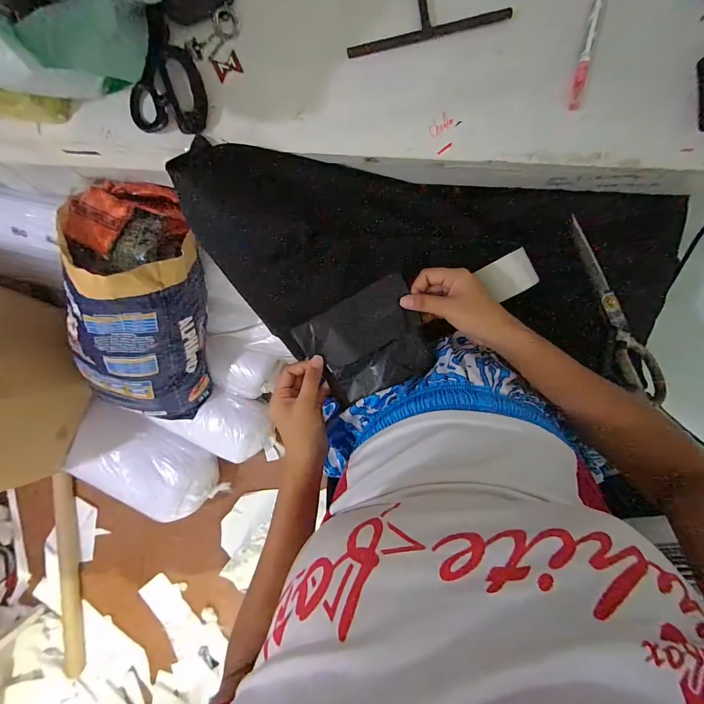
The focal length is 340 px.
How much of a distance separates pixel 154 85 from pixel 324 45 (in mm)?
201

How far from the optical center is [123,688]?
144.6 centimetres

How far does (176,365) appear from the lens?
946mm

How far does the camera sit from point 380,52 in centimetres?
36.5

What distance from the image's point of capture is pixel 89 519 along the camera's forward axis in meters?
1.425

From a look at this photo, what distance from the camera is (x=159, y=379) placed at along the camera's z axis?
0.939 meters

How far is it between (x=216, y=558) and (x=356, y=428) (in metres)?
1.339

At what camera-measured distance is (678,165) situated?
353 mm

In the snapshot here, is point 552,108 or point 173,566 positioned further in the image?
point 173,566

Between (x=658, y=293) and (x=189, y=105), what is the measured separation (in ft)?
2.085

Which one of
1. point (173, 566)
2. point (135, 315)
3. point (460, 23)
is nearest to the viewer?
point (460, 23)

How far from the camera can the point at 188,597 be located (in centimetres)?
141.7

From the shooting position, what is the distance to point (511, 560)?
182 millimetres

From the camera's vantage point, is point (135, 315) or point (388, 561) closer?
point (388, 561)

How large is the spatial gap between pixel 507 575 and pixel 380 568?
2.63 inches

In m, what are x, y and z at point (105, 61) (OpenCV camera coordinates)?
(-0.222, -0.265, 0.310)

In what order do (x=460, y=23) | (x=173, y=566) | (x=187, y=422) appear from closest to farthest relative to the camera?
(x=460, y=23) → (x=187, y=422) → (x=173, y=566)

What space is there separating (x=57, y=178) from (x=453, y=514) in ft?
3.590

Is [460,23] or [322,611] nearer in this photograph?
[322,611]

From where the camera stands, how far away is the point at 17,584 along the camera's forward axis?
1474 millimetres

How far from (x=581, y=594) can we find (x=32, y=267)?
133.4cm

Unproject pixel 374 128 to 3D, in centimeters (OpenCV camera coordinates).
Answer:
(2.8, -25.9, 38.0)

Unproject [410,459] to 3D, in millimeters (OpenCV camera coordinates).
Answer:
(54, 95, 300)
